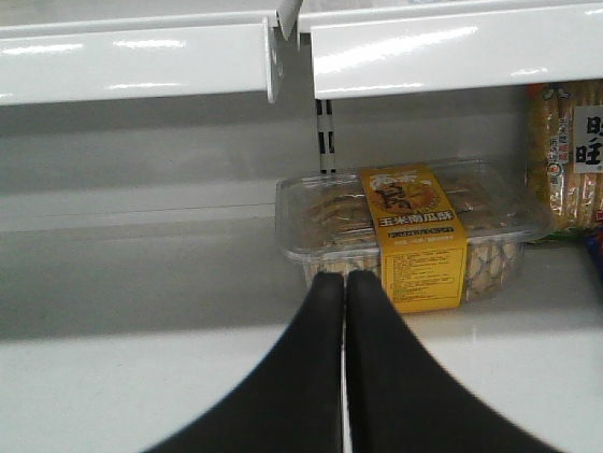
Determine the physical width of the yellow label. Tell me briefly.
Around 7.1 centimeters across.
